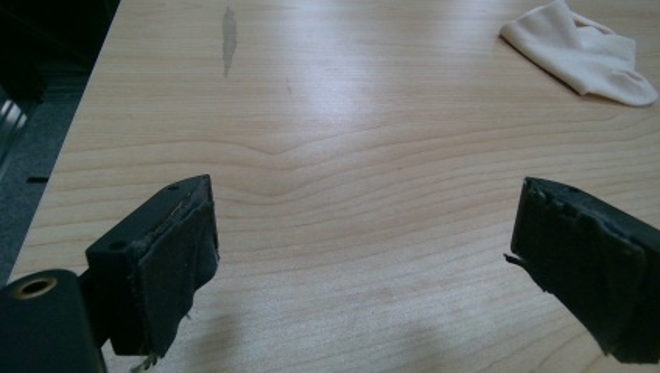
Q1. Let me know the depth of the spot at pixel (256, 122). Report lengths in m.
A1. 0.171

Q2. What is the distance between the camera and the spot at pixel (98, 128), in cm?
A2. 15.6

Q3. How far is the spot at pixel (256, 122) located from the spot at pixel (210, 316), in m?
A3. 0.097

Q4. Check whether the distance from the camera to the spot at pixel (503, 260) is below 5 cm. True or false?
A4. False.

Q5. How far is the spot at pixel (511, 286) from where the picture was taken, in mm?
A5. 128

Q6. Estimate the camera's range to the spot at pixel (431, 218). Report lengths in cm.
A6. 14.5

